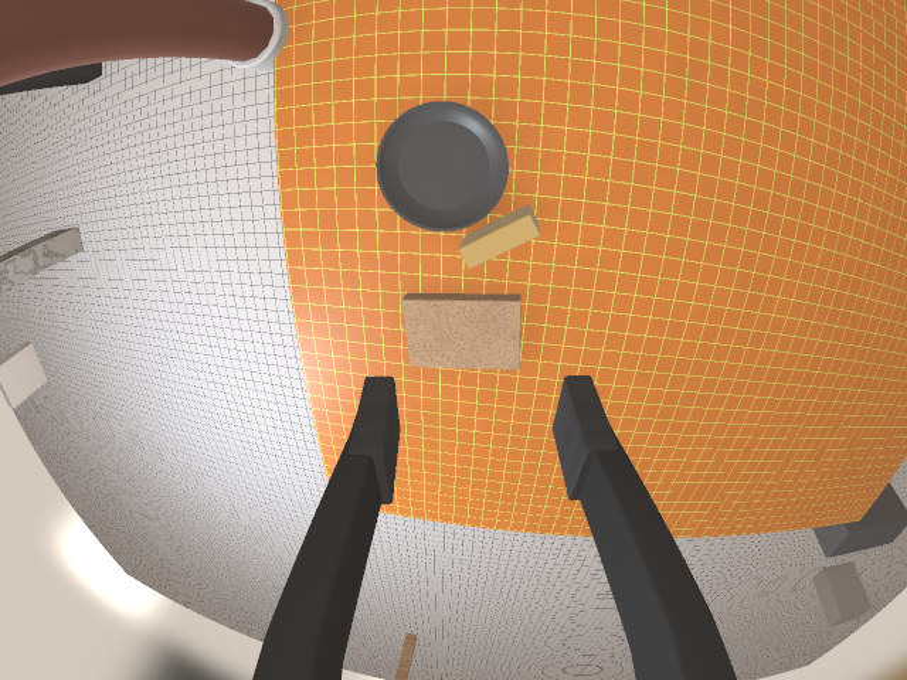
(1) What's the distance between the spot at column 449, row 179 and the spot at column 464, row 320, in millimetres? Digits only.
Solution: 162
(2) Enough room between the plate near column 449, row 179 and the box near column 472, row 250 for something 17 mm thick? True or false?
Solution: false
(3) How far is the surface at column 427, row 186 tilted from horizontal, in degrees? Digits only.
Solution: 0
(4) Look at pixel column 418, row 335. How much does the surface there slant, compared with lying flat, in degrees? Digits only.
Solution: 0
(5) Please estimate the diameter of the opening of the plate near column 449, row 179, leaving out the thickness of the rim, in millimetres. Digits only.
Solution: 133
